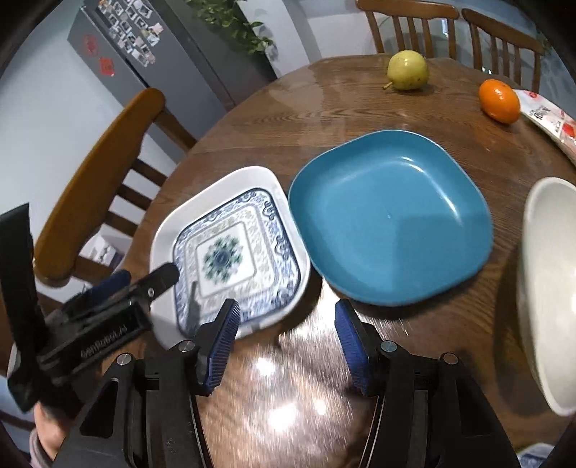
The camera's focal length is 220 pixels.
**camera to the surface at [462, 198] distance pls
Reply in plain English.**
Approximately 4.6 inches.

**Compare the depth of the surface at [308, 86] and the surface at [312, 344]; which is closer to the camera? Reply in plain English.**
The surface at [312, 344] is nearer the lens.

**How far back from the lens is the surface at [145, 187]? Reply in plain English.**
Its depth is about 49.6 inches.

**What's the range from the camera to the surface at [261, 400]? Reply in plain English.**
4.7 inches, roughly.

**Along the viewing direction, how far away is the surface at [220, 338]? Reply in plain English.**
About 3.3 inches from the camera.

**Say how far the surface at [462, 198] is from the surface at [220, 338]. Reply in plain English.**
6.7 inches or so.

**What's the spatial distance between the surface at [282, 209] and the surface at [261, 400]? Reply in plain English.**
About 5.6 inches.

